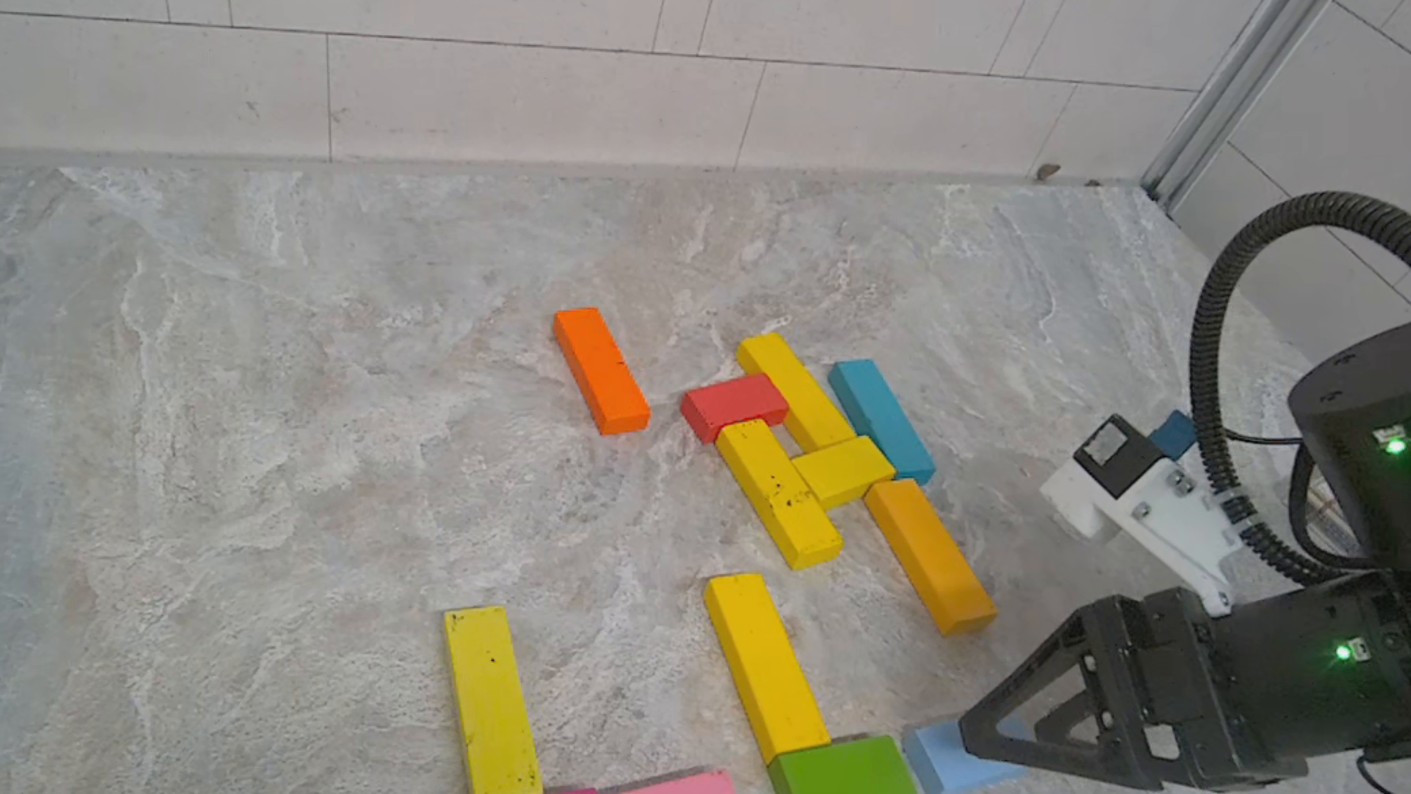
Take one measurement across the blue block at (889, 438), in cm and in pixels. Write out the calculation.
Physical span ≈ 8.8 cm
Opposite edges: (844, 362), (916, 483)
Span in the image = √((916 − 844)² + (483 − 362)²) = 141 px
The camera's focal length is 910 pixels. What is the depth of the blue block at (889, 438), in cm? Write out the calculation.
Distance = focal length × physical span ÷ span in the image = 910 × 8.8 ÷ 141 = 56.8 cm
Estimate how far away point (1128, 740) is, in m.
0.342
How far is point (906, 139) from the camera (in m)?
0.758
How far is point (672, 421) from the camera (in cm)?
53.1
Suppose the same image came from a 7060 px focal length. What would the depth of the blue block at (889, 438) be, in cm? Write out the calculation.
Distance = focal length × physical span ÷ span in the image = 7060 × 8.8 ÷ 141 = 440.6 cm
